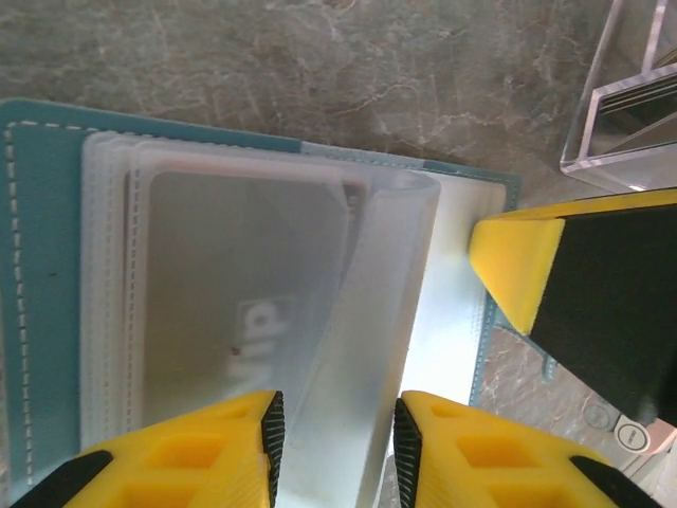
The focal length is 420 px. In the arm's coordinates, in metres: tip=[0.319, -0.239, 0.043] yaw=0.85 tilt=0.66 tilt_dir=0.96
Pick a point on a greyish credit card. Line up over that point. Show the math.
Greyish credit card: pixel (233, 286)
Where the gripper would land: (268, 344)
Offset right in the picture ≈ -0.007 m
Offset up in the picture ≈ 0.020 m
Picture right, in the arm's axes = (cos(yaw), sin(yaw)) = (cos(0.85), sin(0.85)) = (0.660, 0.751)
Picture up, in the arm's axes = (-sin(yaw), cos(yaw)) = (-0.751, 0.660)
Move = offset right × picture right + offset up × picture up = -0.007 × (0.660, 0.751) + 0.020 × (-0.751, 0.660) = (-0.020, 0.008) m
Target = tip + move = (0.319, -0.239) + (-0.020, 0.008) = (0.299, -0.231) m
Distance to move = √((-0.020)² + 0.008²) = 0.022 m
Lined up already (within 0.02 m)? 0.022 ≥ 0.02, so no
